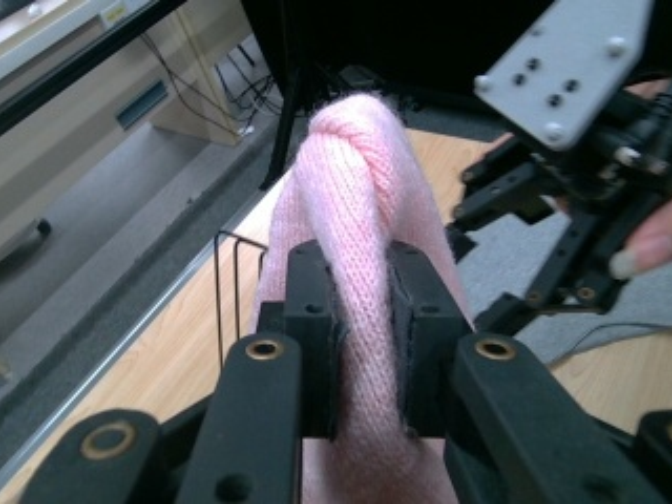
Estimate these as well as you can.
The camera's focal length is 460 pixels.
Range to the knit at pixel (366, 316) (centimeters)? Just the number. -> 9.0
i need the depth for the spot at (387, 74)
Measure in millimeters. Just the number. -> 1702
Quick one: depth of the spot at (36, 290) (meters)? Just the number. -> 1.543
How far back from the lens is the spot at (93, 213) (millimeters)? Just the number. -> 1756
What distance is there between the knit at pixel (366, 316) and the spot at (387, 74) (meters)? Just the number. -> 1.755
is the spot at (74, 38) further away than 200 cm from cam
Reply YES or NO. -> NO
